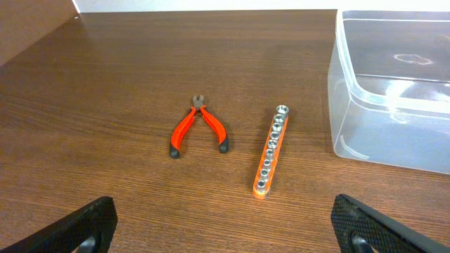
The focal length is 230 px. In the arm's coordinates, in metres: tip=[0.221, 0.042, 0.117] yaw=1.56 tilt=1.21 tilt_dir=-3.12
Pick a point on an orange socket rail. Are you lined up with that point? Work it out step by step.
Orange socket rail: at (260, 193)
Where the gripper would land if lowered straight down: below the image
Error right in the image ≈ 0.026 m
Error up in the image ≈ 0.067 m
Image right, in the arm's axes = (cos(yaw), sin(yaw)) = (cos(1.56), sin(1.56)) = (0.011, 1.000)
Image up, in the arm's axes = (-sin(yaw), cos(yaw)) = (-1.000, 0.011)
Move = error right × image right + error up × image up = 0.026 × (0.011, 1.000) + 0.067 × (-1.000, 0.011) = (-0.067, 0.027) m
Target = tip + move = (0.221, 0.042) + (-0.067, 0.027) = (0.154, 0.069) m
Length of the move = √((-0.067)² + 0.027²) = 0.072 m
Lined up (within 0.02 m)? 0.072 ≥ 0.02, so no
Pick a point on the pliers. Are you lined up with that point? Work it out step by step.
Pliers: at (199, 108)
Where the gripper would land if lowered straight down: below the image
Error right in the image ≈ -0.047 m
Error up in the image ≈ 0.198 m
Image right, in the arm's axes = (cos(yaw), sin(yaw)) = (cos(1.56), sin(1.56)) = (0.011, 1.000)
Image up, in the arm's axes = (-sin(yaw), cos(yaw)) = (-1.000, 0.011)
Move = error right × image right + error up × image up = -0.047 × (0.011, 1.000) + 0.198 × (-1.000, 0.011) = (-0.199, -0.045) m
Target = tip + move = (0.221, 0.042) + (-0.199, -0.045) = (0.022, -0.003) m
Length of the move = √((-0.199)² + (-0.045)²) = 0.204 m
Lined up (within 0.02 m)? 0.204 ≥ 0.02, so no
